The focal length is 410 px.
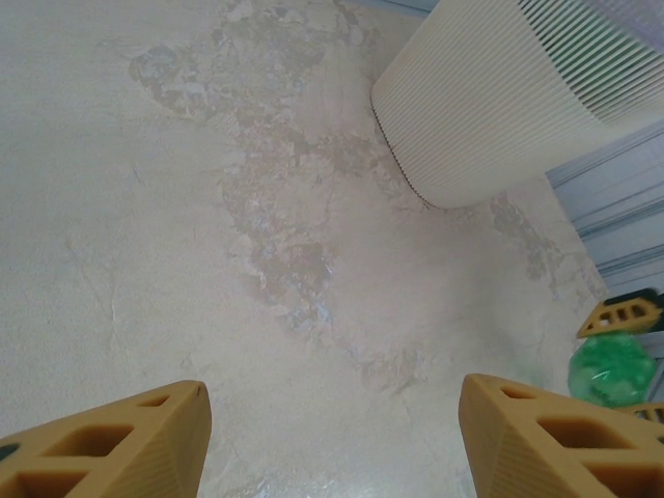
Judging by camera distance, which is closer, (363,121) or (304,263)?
(304,263)

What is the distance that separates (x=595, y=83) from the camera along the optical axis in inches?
12.95

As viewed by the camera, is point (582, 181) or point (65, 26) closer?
point (65, 26)

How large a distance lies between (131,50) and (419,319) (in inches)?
14.77

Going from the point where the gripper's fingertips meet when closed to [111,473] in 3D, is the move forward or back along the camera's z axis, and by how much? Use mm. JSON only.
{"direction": "back", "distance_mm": 37}

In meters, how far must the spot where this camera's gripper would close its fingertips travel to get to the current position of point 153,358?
0.22

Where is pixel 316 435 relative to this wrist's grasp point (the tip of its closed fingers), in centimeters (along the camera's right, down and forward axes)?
(-0.9, 11.4, 22.3)

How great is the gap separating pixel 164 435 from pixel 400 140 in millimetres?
463

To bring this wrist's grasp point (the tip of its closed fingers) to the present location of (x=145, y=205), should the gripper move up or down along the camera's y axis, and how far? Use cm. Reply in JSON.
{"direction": "up", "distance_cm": 6.6}

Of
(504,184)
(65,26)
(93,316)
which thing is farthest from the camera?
(504,184)

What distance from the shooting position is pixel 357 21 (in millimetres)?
577

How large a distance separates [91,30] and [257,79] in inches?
6.06

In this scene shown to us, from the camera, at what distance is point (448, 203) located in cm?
49.9

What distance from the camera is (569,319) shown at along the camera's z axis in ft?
1.92

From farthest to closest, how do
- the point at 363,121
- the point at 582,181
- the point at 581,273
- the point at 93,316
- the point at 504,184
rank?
the point at 582,181 > the point at 581,273 > the point at 363,121 > the point at 504,184 > the point at 93,316

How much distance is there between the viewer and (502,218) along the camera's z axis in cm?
58.9

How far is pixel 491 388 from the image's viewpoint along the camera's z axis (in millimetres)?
81

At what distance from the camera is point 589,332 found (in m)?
0.35

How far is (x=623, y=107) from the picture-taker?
1.112ft

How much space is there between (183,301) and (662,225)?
0.77 metres

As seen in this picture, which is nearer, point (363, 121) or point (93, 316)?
point (93, 316)

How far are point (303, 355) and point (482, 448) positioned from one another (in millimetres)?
265

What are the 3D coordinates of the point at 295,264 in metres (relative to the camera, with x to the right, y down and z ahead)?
(-0.029, 0.016, 0.366)

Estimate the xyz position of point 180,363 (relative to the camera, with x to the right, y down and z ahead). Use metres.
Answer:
(-0.104, 0.082, 0.283)

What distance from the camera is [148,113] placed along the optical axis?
0.34 metres

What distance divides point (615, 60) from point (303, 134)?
279 mm

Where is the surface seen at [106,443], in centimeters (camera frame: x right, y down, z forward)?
(-4.0, 3.6, 7.3)
